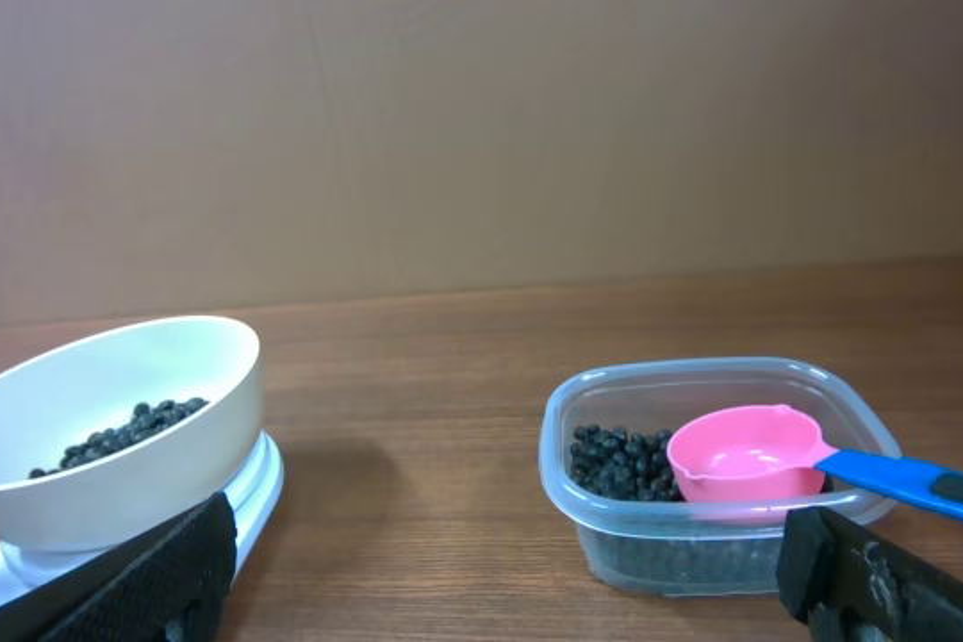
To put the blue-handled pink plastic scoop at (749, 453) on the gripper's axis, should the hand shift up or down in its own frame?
down
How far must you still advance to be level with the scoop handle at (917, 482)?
roughly 3.8 inches
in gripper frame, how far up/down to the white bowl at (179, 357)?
down: 4.6 inches
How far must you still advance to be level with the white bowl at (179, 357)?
roughly 10.8 inches
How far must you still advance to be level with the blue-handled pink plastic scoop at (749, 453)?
roughly 6.6 inches
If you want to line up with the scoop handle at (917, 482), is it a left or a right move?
right
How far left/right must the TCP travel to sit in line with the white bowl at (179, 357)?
left: 9.2 inches
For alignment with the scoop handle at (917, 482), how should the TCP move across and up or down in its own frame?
right: 5.8 inches, then down: 2.8 inches
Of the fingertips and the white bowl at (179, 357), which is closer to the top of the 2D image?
the white bowl at (179, 357)
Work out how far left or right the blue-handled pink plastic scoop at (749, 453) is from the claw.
right: 4.6 inches
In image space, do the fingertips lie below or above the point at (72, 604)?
above
